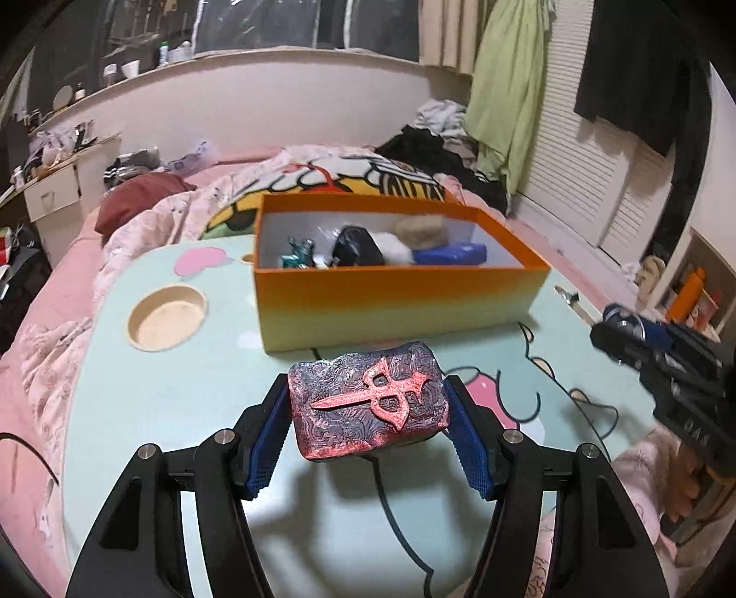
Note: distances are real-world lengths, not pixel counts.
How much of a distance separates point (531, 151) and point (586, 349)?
1.107 meters

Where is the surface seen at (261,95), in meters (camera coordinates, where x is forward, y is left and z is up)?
(0.969, 0.487, 0.978)

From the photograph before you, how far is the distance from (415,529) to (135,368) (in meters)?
0.206

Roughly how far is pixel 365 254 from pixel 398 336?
6.9cm

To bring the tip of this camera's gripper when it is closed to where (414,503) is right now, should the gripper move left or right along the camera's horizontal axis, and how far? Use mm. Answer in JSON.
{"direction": "right", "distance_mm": 26}

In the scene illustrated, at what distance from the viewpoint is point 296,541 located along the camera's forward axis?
99mm

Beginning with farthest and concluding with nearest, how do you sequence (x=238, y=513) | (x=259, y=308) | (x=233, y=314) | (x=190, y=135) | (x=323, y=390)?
(x=190, y=135)
(x=233, y=314)
(x=259, y=308)
(x=323, y=390)
(x=238, y=513)

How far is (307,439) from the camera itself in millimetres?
89

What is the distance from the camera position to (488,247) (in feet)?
0.936

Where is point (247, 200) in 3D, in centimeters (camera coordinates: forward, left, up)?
(31.1, 14.8, 13.3)

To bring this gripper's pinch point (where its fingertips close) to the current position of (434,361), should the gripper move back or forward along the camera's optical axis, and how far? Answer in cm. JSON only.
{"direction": "back", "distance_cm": 2.4}

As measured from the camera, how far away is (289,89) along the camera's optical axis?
99.0cm

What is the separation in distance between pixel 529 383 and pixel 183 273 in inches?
12.85

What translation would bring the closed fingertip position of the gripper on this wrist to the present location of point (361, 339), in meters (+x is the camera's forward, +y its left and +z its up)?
(0.069, 0.003, 0.012)

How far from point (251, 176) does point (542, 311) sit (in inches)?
33.55

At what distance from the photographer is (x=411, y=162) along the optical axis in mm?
1051

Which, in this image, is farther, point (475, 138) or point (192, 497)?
point (475, 138)

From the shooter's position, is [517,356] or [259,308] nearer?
[259,308]

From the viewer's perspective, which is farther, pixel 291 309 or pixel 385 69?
pixel 385 69

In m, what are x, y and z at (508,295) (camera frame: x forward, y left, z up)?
(0.212, -0.117, 0.010)

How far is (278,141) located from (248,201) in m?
1.115

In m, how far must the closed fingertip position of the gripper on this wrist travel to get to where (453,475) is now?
0.080

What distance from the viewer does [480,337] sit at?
23.0 cm

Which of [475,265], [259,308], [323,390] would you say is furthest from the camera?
[475,265]

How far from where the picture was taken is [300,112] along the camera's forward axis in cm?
108.6

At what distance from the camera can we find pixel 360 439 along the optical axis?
89mm

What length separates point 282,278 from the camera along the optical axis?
0.482ft
